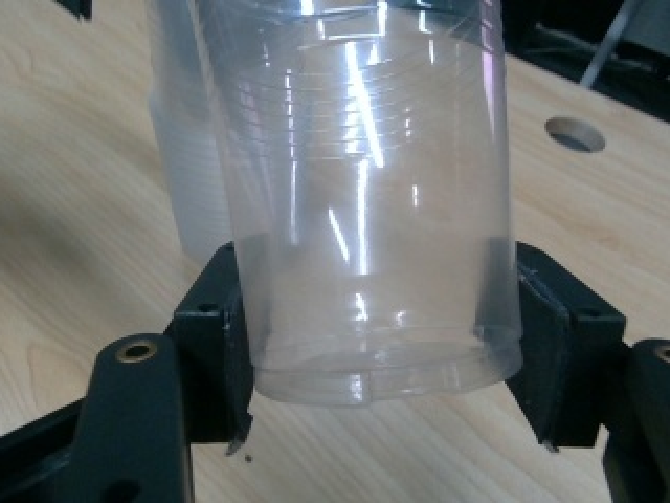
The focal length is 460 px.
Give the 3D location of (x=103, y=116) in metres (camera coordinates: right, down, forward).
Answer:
(-0.170, -0.099, 0.329)

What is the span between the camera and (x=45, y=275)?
23.7 centimetres

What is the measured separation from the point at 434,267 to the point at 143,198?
0.814 feet

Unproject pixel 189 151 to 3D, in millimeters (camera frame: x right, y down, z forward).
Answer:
(-61, -42, 189)

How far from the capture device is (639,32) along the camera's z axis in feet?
4.577

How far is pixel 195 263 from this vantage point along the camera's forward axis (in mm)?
252

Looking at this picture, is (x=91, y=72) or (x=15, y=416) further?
(x=91, y=72)

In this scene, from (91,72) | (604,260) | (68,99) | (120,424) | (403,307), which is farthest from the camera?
(91,72)

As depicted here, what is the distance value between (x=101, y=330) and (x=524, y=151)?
0.317 m

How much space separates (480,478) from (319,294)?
16.3 cm

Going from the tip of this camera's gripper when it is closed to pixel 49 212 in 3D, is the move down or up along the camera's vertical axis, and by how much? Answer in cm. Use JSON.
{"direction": "up", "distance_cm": 3.1}

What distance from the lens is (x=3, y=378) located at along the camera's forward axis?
0.200m

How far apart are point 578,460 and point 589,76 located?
1.669 meters

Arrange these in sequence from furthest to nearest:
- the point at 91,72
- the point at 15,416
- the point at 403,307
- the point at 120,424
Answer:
the point at 91,72 → the point at 15,416 → the point at 403,307 → the point at 120,424

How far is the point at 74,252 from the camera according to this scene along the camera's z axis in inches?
9.76

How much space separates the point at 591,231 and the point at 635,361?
0.269 metres

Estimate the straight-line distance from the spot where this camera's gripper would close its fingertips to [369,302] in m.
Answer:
0.037

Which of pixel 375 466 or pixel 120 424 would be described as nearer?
pixel 120 424

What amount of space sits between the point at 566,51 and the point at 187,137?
6.837ft

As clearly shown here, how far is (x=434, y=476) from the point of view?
0.193 m

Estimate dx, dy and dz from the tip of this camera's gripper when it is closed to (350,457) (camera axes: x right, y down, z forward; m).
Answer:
(-0.001, 0.080, 0.082)

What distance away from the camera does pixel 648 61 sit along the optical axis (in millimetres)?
1808

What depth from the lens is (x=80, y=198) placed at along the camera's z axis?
10.83 inches

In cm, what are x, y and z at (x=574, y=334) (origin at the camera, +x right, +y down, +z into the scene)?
(3.8, 1.3, 7.3)

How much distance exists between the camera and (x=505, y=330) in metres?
0.081

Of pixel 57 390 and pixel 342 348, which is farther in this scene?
pixel 57 390

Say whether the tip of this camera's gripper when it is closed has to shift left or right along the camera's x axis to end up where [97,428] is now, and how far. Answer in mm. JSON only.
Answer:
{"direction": "left", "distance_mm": 36}
